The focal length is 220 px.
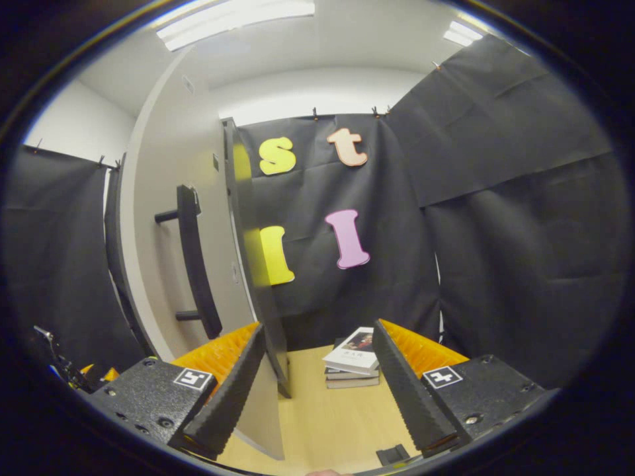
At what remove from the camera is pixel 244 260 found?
0.437 metres

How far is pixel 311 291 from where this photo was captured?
91.8cm

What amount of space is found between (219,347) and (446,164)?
940 millimetres

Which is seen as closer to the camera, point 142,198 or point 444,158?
point 142,198

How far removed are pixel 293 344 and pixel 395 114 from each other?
145.4cm

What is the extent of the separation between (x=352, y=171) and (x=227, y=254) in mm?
816

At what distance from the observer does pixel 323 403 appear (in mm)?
434

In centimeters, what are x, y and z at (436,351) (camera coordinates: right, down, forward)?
(6.6, 7.1, 8.8)

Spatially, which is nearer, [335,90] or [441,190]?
[441,190]

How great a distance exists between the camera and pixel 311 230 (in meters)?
0.962

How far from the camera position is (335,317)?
36.23 inches

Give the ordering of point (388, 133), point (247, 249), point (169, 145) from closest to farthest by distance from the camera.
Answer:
point (169, 145), point (247, 249), point (388, 133)

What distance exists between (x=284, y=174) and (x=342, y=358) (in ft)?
3.038

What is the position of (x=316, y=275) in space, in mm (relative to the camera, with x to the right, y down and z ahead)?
(-4, 189, 928)

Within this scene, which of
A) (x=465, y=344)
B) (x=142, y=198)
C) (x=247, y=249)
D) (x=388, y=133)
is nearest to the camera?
(x=142, y=198)

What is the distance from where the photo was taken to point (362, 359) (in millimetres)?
522

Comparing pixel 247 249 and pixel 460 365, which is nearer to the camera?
pixel 460 365

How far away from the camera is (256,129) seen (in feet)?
3.302

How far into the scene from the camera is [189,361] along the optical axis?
0.080 m

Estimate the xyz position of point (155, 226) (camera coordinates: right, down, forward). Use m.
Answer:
(-0.137, -0.012, 0.140)

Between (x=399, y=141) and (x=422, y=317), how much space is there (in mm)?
1044

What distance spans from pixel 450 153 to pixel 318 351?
110.1 centimetres

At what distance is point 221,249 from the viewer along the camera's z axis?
0.349m
